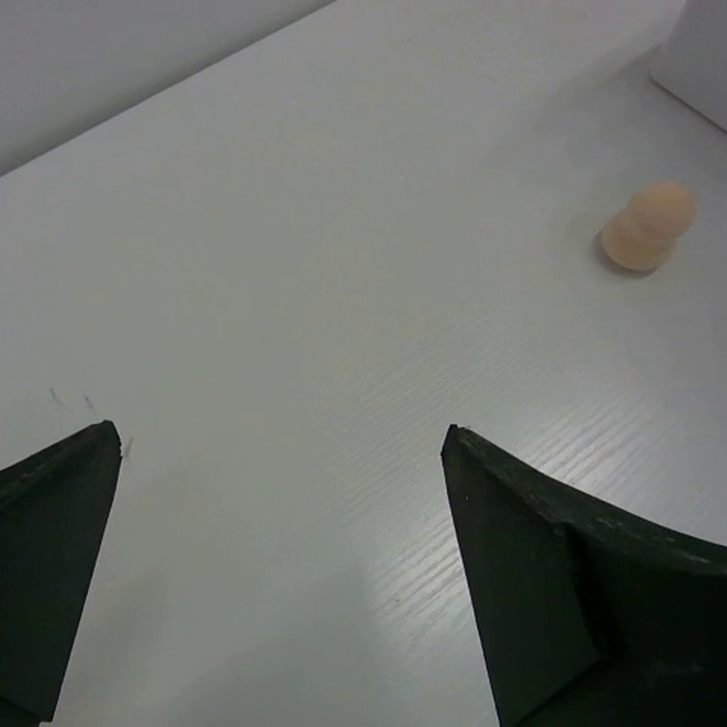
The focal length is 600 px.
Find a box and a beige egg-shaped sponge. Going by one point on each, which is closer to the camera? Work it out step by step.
Box: pixel (720, 61), depth ~ 37.7 cm
Beige egg-shaped sponge: pixel (639, 238), depth ~ 33.3 cm
Compare the depths: 33.3 < 37.7
Closer: beige egg-shaped sponge
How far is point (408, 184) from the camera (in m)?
0.393
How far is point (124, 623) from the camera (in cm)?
28.4
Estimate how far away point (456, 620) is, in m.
0.277
